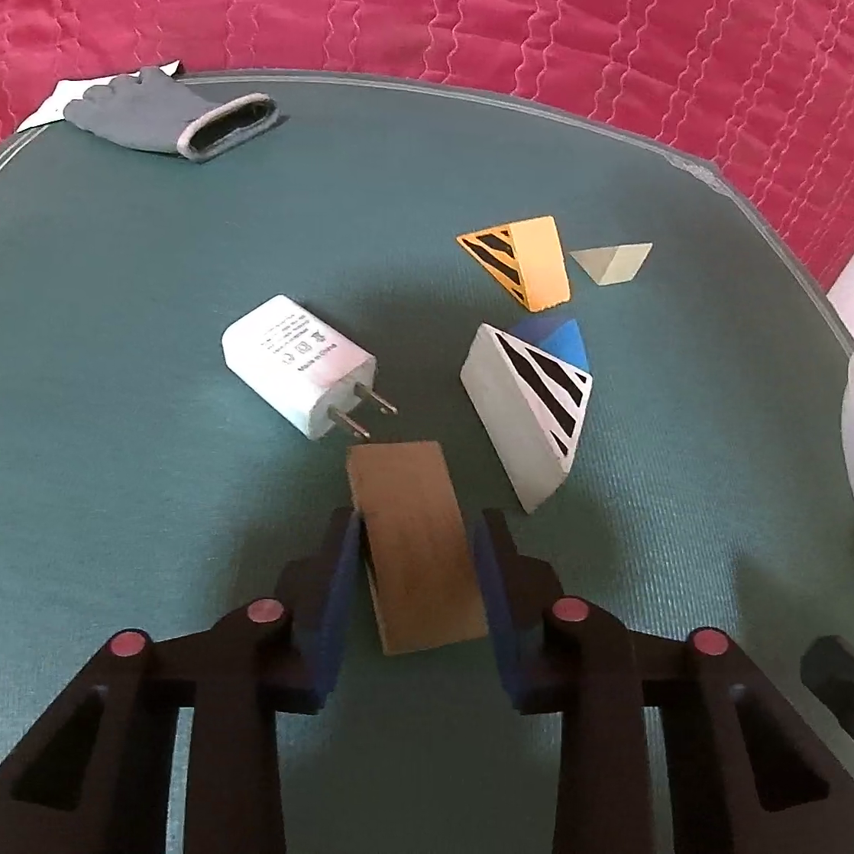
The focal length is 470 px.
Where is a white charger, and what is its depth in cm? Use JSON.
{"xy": [294, 359], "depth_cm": 13.9}
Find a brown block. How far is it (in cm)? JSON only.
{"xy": [421, 573], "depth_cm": 11.6}
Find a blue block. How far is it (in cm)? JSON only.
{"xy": [553, 331], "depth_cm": 17.1}
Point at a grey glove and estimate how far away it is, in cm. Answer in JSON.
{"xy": [150, 111], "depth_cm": 24.1}
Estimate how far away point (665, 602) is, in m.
0.135
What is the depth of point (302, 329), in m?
0.146
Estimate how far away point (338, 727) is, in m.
0.099
